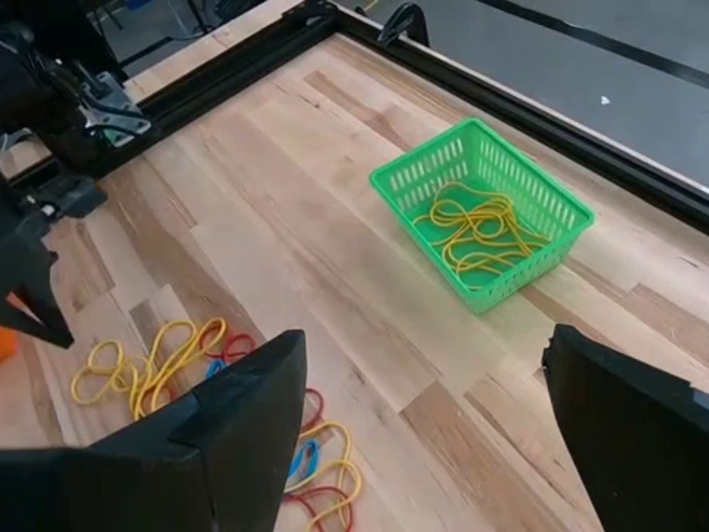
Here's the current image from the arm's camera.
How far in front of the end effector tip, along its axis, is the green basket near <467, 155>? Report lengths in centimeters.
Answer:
Roughly 35.3 centimeters.
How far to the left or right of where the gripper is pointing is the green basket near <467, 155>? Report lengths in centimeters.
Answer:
That's 6.4 centimeters right.
